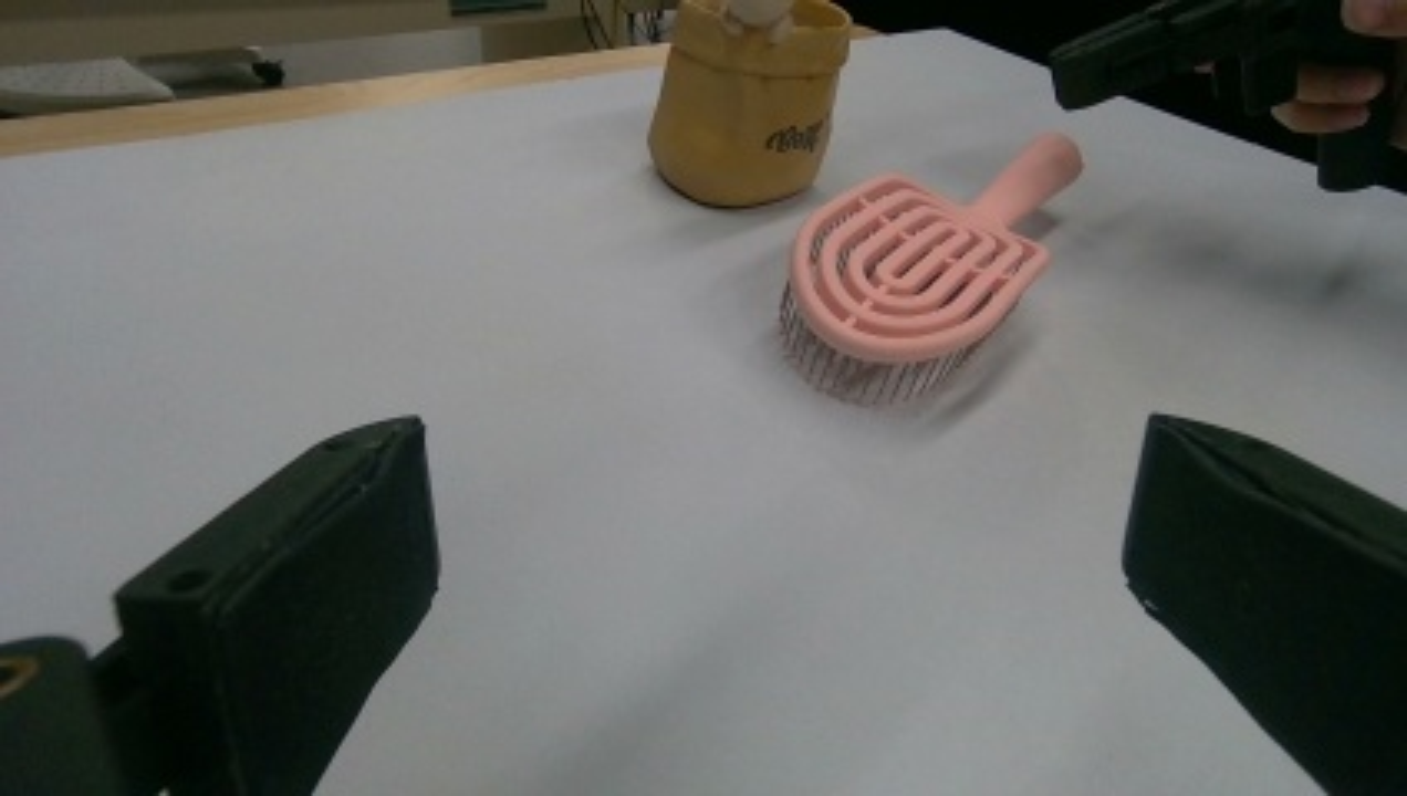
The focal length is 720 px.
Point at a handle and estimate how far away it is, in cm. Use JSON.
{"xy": [1046, 164], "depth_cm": 34.0}
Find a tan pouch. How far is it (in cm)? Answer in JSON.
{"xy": [741, 127], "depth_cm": 30.3}
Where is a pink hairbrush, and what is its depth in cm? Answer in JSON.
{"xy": [917, 270], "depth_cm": 24.4}
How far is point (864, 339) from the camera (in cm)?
22.3
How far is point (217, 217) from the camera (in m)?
0.272
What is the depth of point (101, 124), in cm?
35.1
